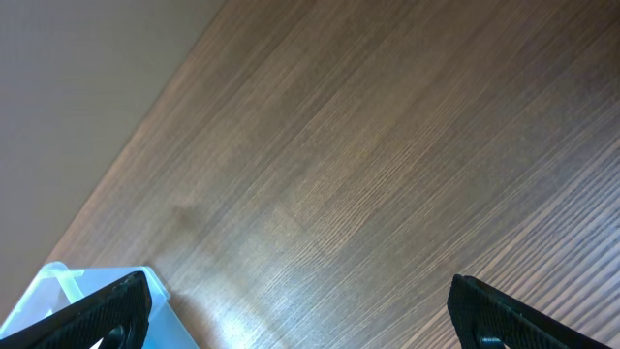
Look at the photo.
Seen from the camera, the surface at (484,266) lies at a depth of 12.6 inches.
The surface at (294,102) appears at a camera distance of 16.7 inches.
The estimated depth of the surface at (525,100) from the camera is 12.9 inches.
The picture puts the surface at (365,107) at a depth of 15.3 inches.
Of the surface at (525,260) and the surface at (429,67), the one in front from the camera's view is the surface at (525,260).
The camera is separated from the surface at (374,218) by 14.4 inches.
